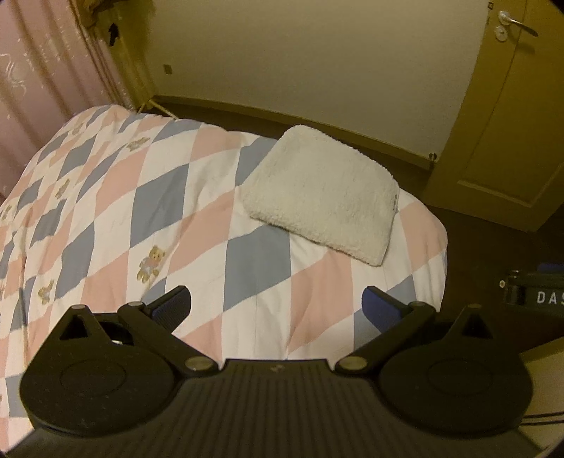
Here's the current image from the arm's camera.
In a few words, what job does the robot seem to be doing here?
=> Folding or handling a cloth item
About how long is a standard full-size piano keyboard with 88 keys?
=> A standard 88-key piano keyboard is about 1.2 meters (4 feet) long.
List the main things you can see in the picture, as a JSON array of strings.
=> ["black gripper fingers", "bed with striped cover", "folded white cloth", "door with handle", "wall", "curtain", "dark floor"]
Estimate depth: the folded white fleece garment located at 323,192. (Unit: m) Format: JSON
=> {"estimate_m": 0.473}
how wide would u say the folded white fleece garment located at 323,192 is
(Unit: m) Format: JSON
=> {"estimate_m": 0.284}
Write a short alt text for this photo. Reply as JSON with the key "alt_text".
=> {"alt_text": "Wrist camera view of two black gripper fingers above a bed with a striped cover and a folded white cloth on it"}
